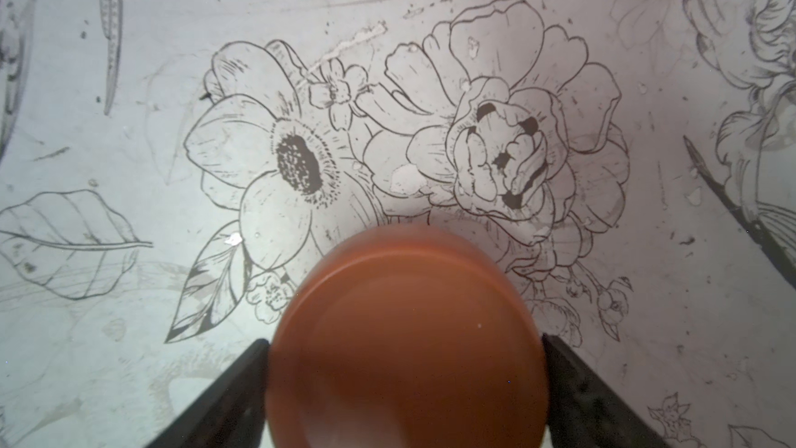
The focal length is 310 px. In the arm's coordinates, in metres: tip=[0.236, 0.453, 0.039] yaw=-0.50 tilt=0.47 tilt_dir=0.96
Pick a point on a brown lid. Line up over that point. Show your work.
Brown lid: pixel (408, 368)
Spot straight below the gripper: (407, 357)
Offset right in the picture ≈ 0.000 m
Offset up in the picture ≈ 0.004 m
Picture right, in the arm's axes = (cos(yaw), sin(yaw)) = (cos(-0.50), sin(-0.50)) = (0.878, -0.479)
Picture up, in the arm's axes = (-sin(yaw), cos(yaw)) = (0.479, 0.878)
Move = offset right × picture right + offset up × picture up = 0.000 × (0.878, -0.479) + 0.004 × (0.479, 0.878) = (0.002, 0.004) m
Goal = tip + move = (0.236, 0.453) + (0.002, 0.004) = (0.238, 0.457) m
Distance to move = √(0.002² + 0.004²) = 0.004 m
Already lined up (within 0.02 m)? 0.004 < 0.02, so yes
